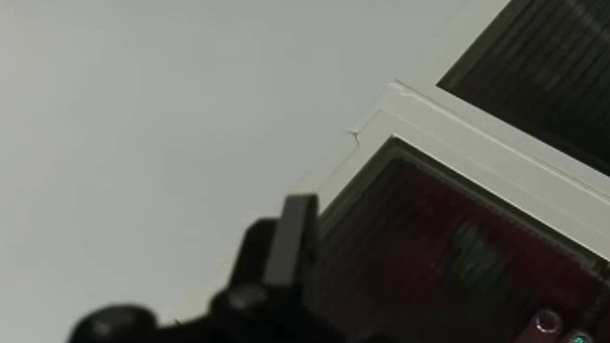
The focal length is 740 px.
lens-to-point at [345, 233] distance: 0.575 m
line length the point at [332, 156] to the point at [145, 174]: 0.447 m
lens-to-point at [99, 51] distance: 1.138 m
